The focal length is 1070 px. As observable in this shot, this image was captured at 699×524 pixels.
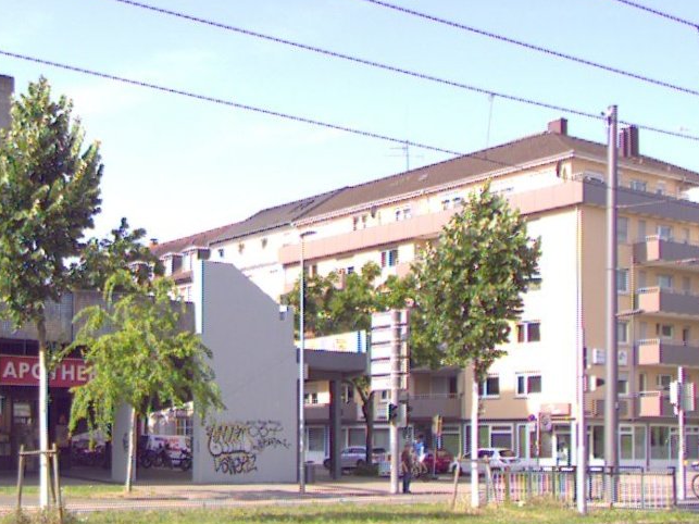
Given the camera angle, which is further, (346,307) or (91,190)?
(346,307)

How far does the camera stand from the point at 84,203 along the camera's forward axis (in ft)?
55.9

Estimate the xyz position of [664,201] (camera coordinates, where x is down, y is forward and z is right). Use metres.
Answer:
(-2.98, 68.04, 17.32)

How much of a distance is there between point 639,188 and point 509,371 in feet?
39.1

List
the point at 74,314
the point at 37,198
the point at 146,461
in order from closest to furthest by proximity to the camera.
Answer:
the point at 37,198 → the point at 74,314 → the point at 146,461

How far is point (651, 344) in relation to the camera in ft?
211

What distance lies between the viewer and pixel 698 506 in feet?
74.1

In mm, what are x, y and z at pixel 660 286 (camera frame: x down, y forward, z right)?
(1552, 65147, 16605)

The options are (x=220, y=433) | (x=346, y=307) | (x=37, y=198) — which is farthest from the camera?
(x=346, y=307)

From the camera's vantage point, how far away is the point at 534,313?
6408cm

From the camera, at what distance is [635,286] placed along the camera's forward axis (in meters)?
65.0

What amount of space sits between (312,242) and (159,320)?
44.1 metres

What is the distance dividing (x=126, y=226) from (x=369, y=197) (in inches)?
1114

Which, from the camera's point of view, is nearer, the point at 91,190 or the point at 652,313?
the point at 91,190

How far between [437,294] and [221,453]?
20113mm

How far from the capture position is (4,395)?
42.1 meters

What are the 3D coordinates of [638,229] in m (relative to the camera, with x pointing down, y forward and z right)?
(-1.50, 66.99, 15.77)

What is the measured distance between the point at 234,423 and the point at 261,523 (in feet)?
85.5

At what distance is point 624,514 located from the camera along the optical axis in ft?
65.5

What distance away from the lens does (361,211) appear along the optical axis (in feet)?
247

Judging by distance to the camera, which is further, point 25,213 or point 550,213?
point 550,213

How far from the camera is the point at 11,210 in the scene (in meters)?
16.0

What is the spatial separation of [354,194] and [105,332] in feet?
150
